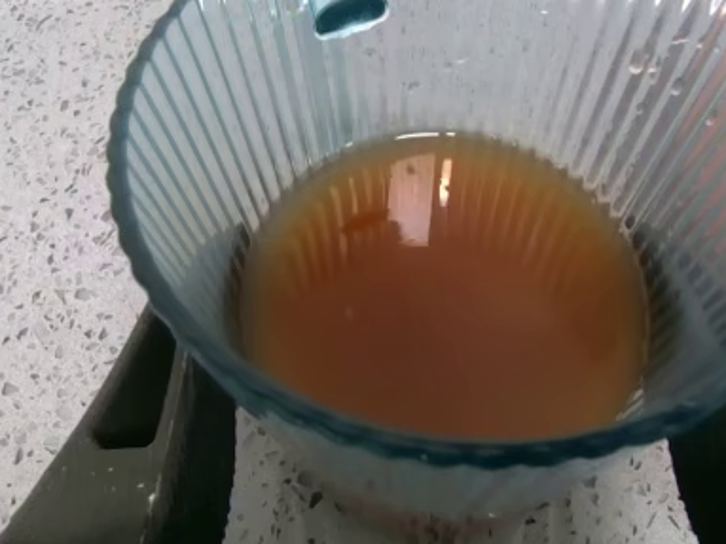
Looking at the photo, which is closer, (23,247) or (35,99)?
(23,247)

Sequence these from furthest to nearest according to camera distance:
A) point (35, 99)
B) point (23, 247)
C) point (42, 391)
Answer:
point (35, 99), point (23, 247), point (42, 391)

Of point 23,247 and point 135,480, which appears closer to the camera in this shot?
point 135,480

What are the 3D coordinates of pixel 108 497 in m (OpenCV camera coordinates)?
(-0.029, 0.026, 0.071)

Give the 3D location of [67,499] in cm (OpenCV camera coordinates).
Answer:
(-3.4, 2.6, 7.1)

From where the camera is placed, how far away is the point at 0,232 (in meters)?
0.201

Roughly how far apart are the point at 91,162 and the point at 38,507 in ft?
0.553

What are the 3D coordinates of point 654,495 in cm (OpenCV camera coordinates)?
(7.2, 5.5, 14.8)

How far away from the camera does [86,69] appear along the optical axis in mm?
241

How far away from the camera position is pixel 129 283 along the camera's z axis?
0.189 m

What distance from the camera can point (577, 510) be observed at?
0.147m

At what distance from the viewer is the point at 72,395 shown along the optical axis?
0.170 meters

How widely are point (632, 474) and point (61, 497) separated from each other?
0.434 ft

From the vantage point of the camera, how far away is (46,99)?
0.233 metres

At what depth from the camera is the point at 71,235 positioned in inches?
7.84

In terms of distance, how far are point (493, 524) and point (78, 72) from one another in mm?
219

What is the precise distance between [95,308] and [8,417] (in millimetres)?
37

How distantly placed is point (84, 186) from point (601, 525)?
0.617 feet

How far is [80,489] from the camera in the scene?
7.2cm

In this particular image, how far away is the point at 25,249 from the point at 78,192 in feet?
0.083

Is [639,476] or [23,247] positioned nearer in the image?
[639,476]

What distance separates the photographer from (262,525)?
150mm

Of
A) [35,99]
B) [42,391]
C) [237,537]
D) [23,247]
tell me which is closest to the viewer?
[237,537]
